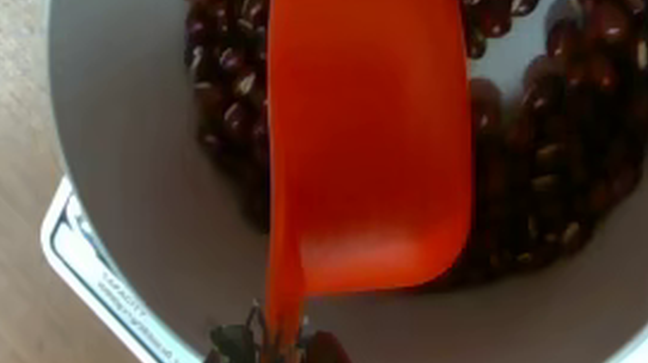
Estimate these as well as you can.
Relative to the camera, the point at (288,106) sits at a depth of 12.7 centimeters.
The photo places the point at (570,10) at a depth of 14.8 centimeters.
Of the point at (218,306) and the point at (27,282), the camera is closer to the point at (218,306).
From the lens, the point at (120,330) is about 25.2 centimeters away.
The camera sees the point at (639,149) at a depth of 14.7 centimeters.
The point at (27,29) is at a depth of 25.9 centimeters.
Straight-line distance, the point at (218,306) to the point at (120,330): 11.0 centimeters.
